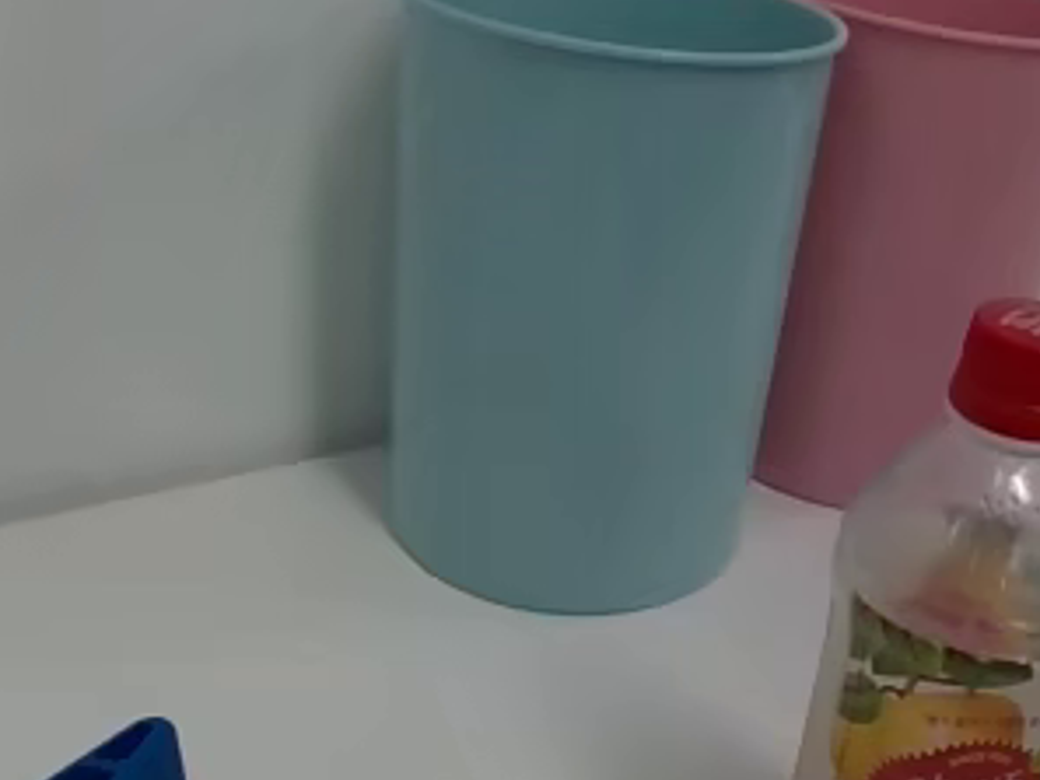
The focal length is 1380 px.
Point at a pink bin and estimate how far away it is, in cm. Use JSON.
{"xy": [954, 148], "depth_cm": 55.2}
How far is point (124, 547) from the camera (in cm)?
54.0
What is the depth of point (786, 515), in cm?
62.6
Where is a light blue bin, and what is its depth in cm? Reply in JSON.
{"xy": [597, 232], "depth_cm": 46.6}
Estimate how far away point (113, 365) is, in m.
0.544
